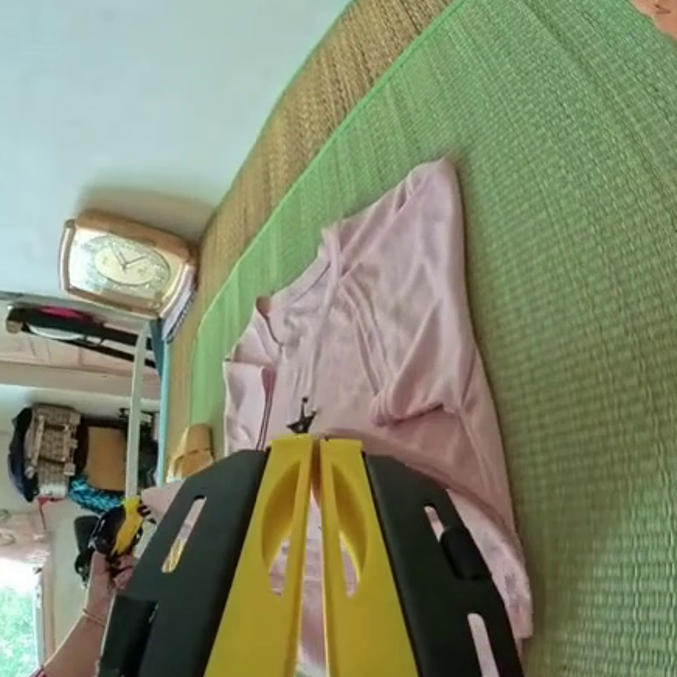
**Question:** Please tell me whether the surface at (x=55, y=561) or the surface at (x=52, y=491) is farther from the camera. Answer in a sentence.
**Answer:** Of the two, the surface at (x=55, y=561) and the surface at (x=52, y=491), the farther is the surface at (x=55, y=561).

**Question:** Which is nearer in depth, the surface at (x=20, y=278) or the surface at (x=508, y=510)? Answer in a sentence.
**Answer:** For the surface at (x=20, y=278) versus the surface at (x=508, y=510), closer to the camera is the surface at (x=508, y=510).

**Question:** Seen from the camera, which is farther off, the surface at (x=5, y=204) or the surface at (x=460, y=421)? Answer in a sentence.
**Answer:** From the camera's viewpoint, the farther of the surface at (x=5, y=204) and the surface at (x=460, y=421) is the surface at (x=5, y=204).

